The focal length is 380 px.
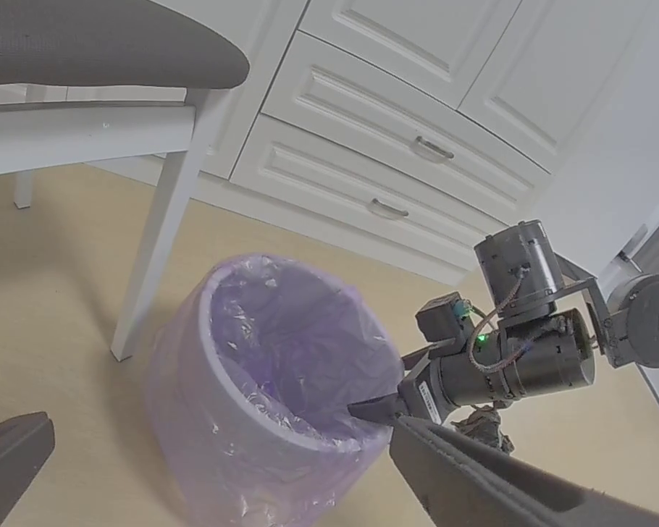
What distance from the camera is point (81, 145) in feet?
0.645

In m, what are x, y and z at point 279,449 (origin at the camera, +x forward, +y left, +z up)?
(0.283, 0.034, -0.148)

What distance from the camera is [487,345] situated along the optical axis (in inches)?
11.75

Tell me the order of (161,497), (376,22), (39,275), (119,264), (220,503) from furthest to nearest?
(376,22)
(119,264)
(39,275)
(161,497)
(220,503)

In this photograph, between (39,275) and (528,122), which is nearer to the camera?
(39,275)

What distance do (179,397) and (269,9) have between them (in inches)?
25.88

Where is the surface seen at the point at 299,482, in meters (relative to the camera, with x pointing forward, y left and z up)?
(0.306, 0.017, -0.191)

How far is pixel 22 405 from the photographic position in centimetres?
34.5

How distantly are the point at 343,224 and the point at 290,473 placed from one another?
2.436 ft

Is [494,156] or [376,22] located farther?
[494,156]

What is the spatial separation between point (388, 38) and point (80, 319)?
756 mm

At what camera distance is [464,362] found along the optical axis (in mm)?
309

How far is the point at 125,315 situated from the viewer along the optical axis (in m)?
0.423

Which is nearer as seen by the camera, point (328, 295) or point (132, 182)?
point (328, 295)

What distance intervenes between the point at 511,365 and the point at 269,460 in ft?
0.654

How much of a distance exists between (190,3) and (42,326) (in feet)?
2.017

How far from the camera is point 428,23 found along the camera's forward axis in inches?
26.72

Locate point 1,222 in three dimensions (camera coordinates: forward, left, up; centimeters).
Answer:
(48.9, 56.6, 6.7)

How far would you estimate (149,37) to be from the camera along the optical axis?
0.182 meters

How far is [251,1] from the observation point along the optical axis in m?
0.581

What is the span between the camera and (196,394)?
11.67 inches

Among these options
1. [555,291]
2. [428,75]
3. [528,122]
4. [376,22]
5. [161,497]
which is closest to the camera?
[555,291]

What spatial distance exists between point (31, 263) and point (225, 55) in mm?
498
